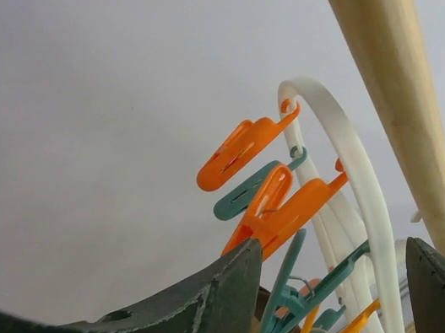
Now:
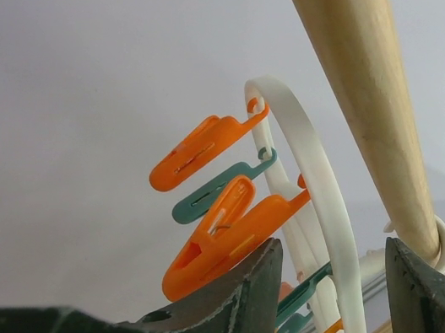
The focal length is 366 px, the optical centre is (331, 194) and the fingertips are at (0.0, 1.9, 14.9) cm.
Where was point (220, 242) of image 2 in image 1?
[269, 223]
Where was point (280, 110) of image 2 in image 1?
[317, 101]
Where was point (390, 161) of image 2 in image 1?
[417, 145]
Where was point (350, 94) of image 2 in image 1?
[380, 82]
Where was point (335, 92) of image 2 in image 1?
[366, 82]
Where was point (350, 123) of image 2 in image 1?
[379, 111]
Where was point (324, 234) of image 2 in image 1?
[362, 212]
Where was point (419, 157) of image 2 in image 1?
[443, 142]
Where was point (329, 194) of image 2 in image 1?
[365, 174]
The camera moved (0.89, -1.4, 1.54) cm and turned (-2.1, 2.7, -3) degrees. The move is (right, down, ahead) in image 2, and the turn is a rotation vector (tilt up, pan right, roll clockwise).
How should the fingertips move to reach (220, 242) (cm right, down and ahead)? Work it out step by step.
In image 1: (269, 223)
Lens distortion: small
Corrected for the turn = (269, 223) rotated by (2.1, -2.7, 3) degrees = (250, 206)
Shift in y = 206 − 242 = -36 px
Pixels from centre = 206 − 194 = 12 px
Depth = (focal length × move down − pixels from centre × move ahead) / shift = (366 × (-1.4) − 12 × 1.54) / (-36) = (-512.4 − 18.48) / (-36) = -530.88 / (-36) = 14.7 cm
Right of the camera = (x − centre x) × depth / focal length = (220 − 331) × 14.7 / 366 = -4.5 cm
Down from the camera = (y − centre y) × depth / focal length = (242 − 194) × 14.7 / 366 = 1.9 cm
Offset = (right, down, depth) − fingertips = (-4.5, 1.9, 14.7) − (0.0, 1.9, 14.9) = (-4.5, 0.0, -0.2) cm
Between the fingers? maybe
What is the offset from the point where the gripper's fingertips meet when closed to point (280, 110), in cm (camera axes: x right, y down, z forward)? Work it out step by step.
In image 1: (317, 101)
Lens distortion: small
Corrected for the turn = (317, 101) rotated by (2.1, -2.7, 3) degrees = (305, 85)
Shift in x = 305 − 280 = 25 px
Pixels from centre = 305 − 331 = -26 px
Depth = (focal length × move right − pixels from centre × move ahead) / shift = (366 × 0.89 − (-26) × 1.54) / 25 = (325.74 − (-40.04)) / 25 = 365.78 / 25 = 14.6 cm
Right of the camera = (x − centre x) × depth / focal length = (280 − 331) × 14.6 / 366 = -2.0 cm
Down from the camera = (y − centre y) × depth / focal length = (110 − 194) × 14.6 / 366 = -3.4 cm
Offset = (right, down, depth) − fingertips = (-2.0, -3.4, 14.6) − (0.0, 1.9, 14.9) = (-2.0, -5.3, -0.3) cm
Between the fingers? no
